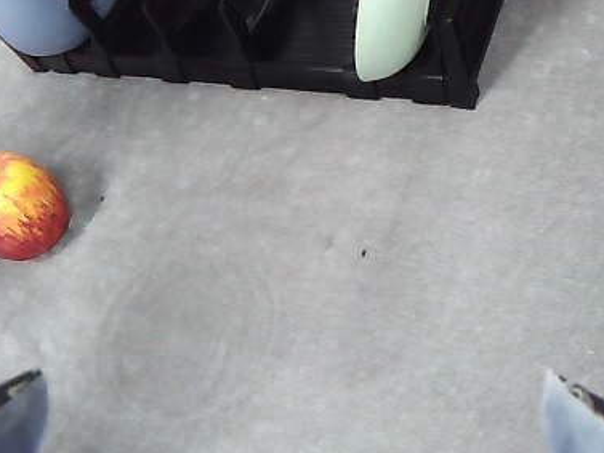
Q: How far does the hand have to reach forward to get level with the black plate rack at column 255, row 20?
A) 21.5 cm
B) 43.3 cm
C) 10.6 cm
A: B) 43.3 cm
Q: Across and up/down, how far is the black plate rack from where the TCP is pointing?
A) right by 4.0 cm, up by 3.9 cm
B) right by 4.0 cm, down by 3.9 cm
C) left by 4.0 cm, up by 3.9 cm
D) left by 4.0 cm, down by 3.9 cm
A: C) left by 4.0 cm, up by 3.9 cm
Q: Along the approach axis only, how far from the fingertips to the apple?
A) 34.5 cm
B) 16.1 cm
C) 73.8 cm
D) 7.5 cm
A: A) 34.5 cm
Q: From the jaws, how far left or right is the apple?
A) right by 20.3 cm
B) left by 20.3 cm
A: B) left by 20.3 cm
